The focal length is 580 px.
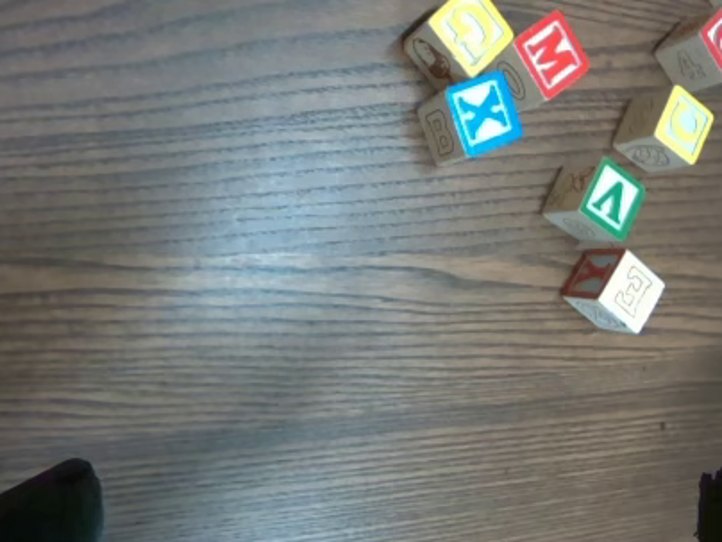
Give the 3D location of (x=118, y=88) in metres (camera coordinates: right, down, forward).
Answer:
(-0.093, -0.070, 0.230)

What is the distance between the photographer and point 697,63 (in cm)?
29.1

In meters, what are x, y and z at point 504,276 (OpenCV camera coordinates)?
(0.071, 0.003, 0.282)

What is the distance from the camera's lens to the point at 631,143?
287 millimetres

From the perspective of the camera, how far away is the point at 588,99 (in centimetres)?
29.3

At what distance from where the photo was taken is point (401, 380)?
26.7 cm

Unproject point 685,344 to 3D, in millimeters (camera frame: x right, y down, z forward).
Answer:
(185, 42, 318)

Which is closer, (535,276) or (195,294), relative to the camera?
(195,294)

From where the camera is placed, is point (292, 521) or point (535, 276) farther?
point (535, 276)

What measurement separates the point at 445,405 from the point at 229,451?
101 mm

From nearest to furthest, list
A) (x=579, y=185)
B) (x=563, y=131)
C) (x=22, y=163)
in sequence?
1. (x=22, y=163)
2. (x=579, y=185)
3. (x=563, y=131)

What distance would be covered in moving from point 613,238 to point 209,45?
0.197 meters

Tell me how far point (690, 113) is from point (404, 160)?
0.144 m

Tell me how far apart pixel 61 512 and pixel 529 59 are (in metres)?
0.237

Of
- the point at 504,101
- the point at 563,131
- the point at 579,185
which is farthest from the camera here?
the point at 563,131

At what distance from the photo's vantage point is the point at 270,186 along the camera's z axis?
248 mm

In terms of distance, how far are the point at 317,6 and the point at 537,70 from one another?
98 mm

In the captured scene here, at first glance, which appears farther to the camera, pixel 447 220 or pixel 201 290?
pixel 447 220

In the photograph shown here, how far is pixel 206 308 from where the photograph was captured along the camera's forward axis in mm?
242

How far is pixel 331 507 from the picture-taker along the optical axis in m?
0.260

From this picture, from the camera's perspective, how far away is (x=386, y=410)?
0.872 feet

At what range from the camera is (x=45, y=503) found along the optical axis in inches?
3.23

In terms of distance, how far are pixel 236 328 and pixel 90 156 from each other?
0.087 m
